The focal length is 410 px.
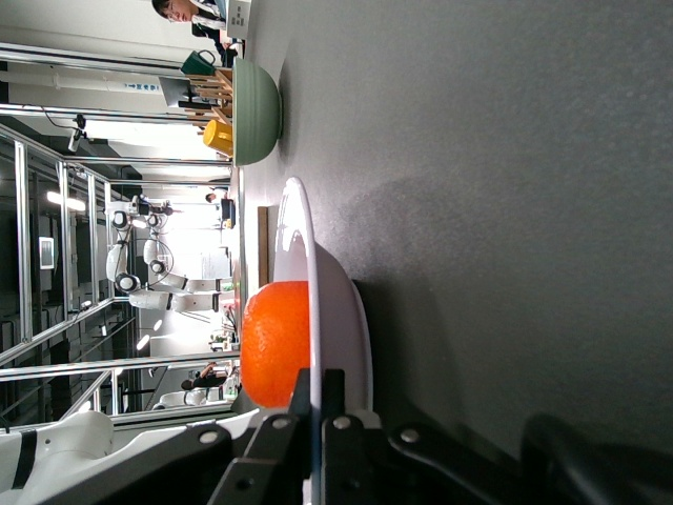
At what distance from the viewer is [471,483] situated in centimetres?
9.1

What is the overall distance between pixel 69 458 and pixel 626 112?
0.880m

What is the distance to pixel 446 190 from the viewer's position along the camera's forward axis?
136mm

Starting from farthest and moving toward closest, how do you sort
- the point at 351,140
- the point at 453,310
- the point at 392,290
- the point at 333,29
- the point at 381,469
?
the point at 333,29 → the point at 351,140 → the point at 392,290 → the point at 453,310 → the point at 381,469

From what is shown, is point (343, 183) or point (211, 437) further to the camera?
point (343, 183)

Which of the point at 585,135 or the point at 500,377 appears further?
the point at 500,377

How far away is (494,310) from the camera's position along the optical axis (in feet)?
0.372

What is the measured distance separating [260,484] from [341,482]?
0.057 feet

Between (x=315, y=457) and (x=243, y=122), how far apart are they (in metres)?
0.416

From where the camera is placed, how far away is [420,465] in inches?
3.94

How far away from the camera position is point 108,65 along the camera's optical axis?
1306 millimetres

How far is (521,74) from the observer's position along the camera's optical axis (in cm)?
10.1

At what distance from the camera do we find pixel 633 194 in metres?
0.074

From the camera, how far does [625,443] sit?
76 millimetres

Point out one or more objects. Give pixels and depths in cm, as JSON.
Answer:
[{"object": "orange", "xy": [274, 341], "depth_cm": 18.2}]

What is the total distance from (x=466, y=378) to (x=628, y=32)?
3.81 inches

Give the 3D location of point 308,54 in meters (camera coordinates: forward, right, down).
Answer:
(0.341, -0.027, -0.168)

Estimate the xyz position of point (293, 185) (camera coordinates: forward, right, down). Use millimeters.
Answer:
(212, -24, -35)
